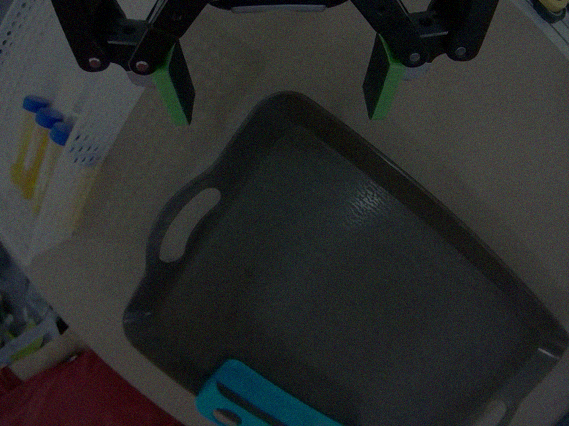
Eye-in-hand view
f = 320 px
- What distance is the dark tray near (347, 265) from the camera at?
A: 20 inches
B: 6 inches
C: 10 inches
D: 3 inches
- C
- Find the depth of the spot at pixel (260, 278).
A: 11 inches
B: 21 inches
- A
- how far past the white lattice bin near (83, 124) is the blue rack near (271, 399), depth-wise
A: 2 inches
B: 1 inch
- A
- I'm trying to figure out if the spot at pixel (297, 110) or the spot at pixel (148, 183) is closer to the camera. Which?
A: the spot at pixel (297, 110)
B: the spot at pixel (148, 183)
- A
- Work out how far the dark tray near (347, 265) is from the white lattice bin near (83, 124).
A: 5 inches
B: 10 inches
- B
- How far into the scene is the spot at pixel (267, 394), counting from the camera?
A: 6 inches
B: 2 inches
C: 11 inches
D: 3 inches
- C
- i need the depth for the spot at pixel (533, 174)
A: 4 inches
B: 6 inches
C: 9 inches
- C
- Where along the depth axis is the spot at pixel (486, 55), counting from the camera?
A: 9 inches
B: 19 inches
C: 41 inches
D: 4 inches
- A
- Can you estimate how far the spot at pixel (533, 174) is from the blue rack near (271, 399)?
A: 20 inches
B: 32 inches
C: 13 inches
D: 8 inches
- C
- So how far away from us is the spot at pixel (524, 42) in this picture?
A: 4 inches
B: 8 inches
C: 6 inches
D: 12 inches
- B
